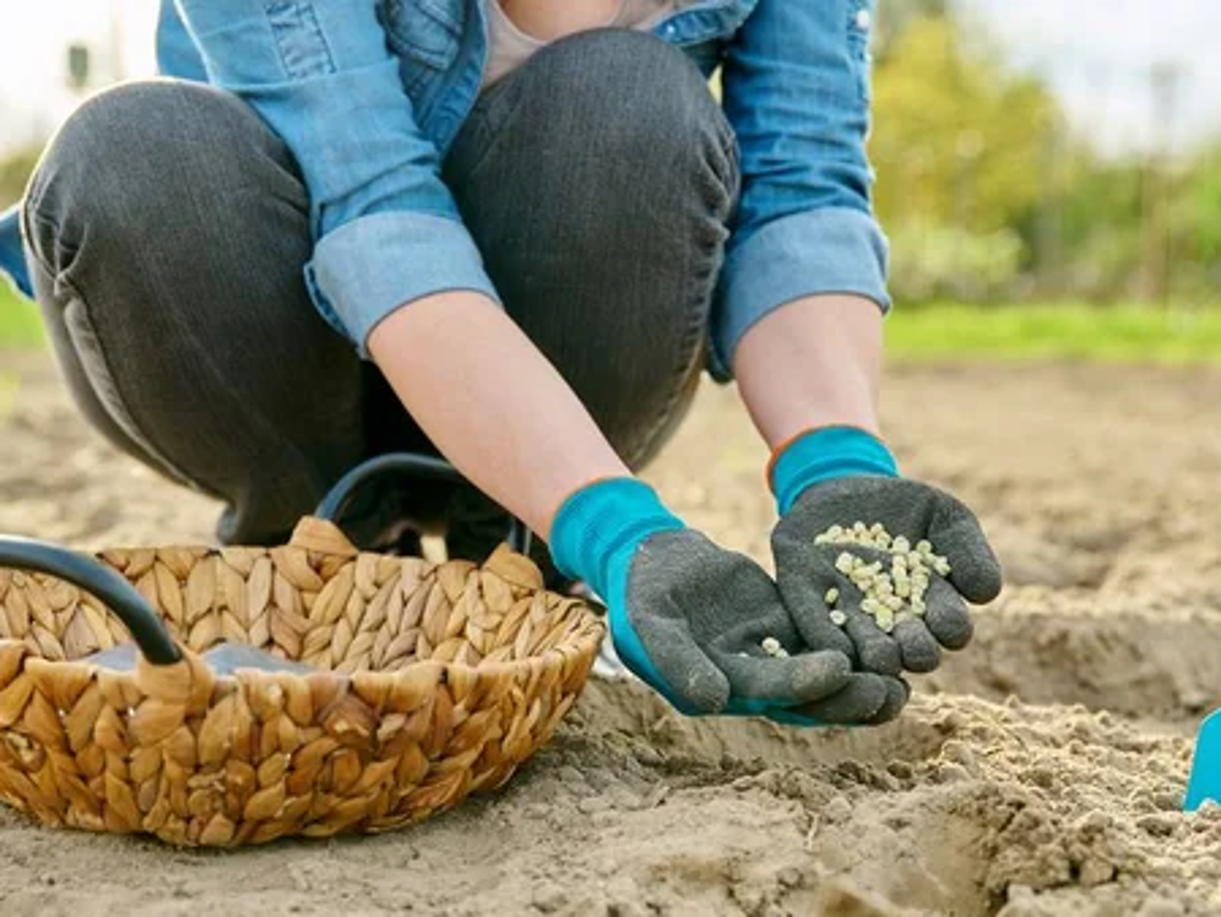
Question: From where this photo was taken, how far away is the pile of seeds?
[a] 2.7 ft
[b] 4.5 ft
Answer: b

Question: closest to cam between the point at (557, 801) and the gray jeans?
[a] the point at (557, 801)
[b] the gray jeans
Answer: a

Question: Is the gardening glove located at (704, 617) farther from the camera than the point at (527, 172), or is it the other way around?
[a] the gardening glove located at (704, 617)
[b] the point at (527, 172)
Answer: b

Question: What's the as-the-crow-flies distance from the gardening glove located at (704, 617) to the pile of seeds located at (883, 581)?
[a] 0.5 ft
[b] 0.3 ft
Answer: b

Question: What's the camera depth reading for the wicker basket?
[a] 2.1 ft
[b] 4.0 ft
Answer: b

Question: Tell me the distance from the camera to the point at (473, 831).
[a] 4.4 ft
[b] 9.2 ft
Answer: a

